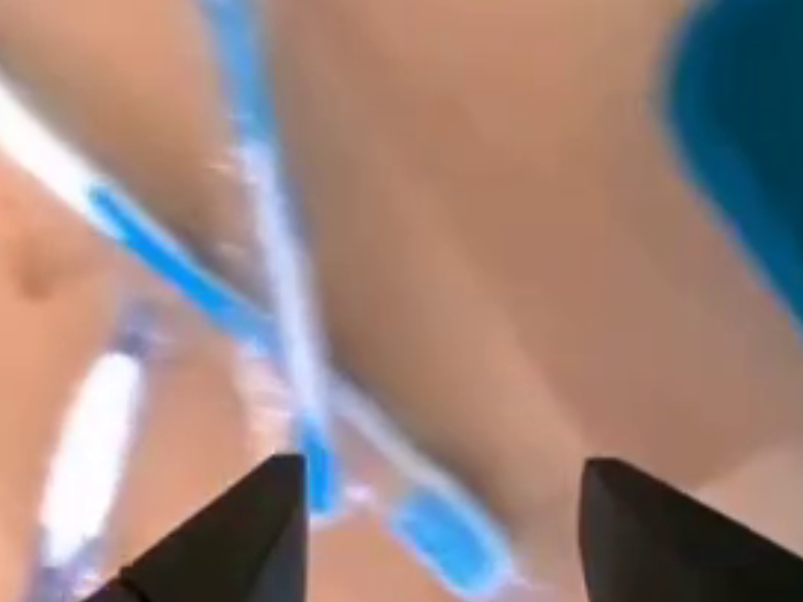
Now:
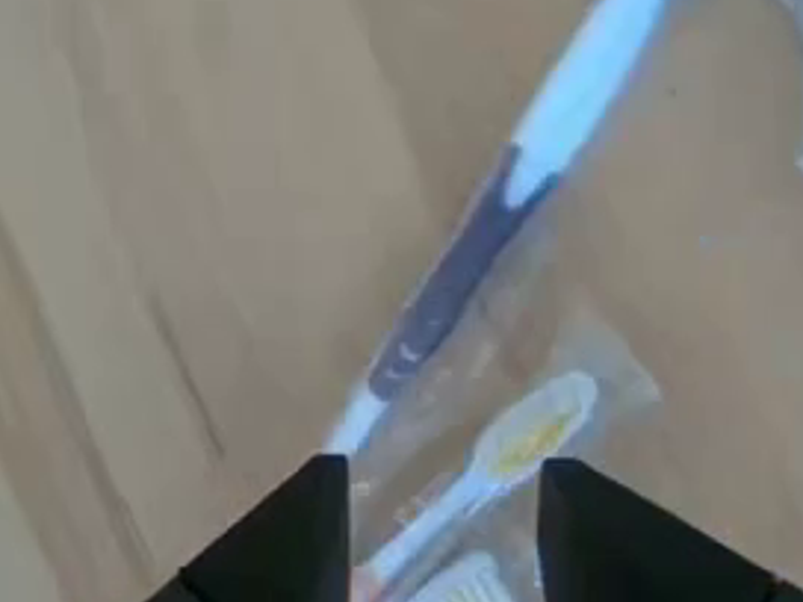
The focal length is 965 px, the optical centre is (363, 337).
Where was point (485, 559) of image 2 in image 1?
out of view
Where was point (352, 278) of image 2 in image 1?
out of view
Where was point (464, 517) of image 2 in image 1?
out of view
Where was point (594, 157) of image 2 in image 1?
[118, 510]
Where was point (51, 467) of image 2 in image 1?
out of view
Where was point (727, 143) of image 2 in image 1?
[218, 488]
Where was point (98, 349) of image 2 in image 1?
out of view
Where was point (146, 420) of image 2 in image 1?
out of view
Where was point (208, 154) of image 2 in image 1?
out of view
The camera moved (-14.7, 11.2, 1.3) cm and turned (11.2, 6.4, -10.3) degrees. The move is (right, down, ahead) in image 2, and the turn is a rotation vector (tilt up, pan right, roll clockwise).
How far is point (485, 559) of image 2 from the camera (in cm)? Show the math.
Same point in image 1: out of view, so can't triangulate
Depth ≈ 21.3 cm
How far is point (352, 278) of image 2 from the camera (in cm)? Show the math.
Same point in image 1: out of view, so can't triangulate
Depth ≈ 21.3 cm
